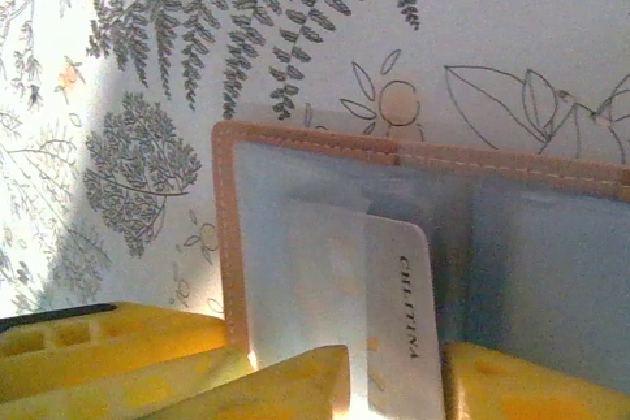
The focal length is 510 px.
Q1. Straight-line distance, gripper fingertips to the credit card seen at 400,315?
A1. The distance from the fingertips to the credit card seen at 400,315 is 0.010 m.

